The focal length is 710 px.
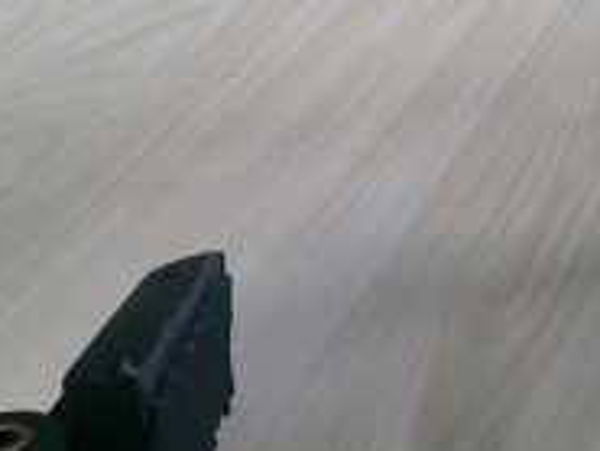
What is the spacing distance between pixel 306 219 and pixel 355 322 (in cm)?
4.3

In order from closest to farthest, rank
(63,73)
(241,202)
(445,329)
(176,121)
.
(445,329) → (241,202) → (176,121) → (63,73)

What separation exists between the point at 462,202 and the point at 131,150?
11.3 cm

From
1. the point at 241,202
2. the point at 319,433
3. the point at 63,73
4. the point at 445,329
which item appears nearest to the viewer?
the point at 319,433

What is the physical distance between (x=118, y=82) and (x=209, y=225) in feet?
0.277

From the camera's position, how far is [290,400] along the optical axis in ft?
0.587

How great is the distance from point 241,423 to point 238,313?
0.034m

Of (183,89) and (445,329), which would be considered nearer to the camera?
(445,329)

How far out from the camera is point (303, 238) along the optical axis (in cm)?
21.8

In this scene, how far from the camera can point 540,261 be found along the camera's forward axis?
0.691 ft

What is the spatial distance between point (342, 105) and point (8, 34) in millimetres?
140

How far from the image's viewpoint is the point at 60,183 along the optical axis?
9.29 inches

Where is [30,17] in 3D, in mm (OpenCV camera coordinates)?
(-110, -85, 305)

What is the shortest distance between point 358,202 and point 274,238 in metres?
0.031

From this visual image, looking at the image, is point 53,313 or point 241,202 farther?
point 241,202

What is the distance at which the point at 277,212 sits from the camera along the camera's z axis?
0.226 meters

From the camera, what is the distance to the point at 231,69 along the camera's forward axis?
281 millimetres

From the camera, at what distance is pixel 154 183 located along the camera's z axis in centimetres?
23.6

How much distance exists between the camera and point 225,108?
0.263 m

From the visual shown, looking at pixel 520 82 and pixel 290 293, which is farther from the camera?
pixel 520 82

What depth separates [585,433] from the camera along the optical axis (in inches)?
6.70

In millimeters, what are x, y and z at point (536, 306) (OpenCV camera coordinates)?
(69, 24, 199)

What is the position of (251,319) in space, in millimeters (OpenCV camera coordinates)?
(-13, 26, 197)
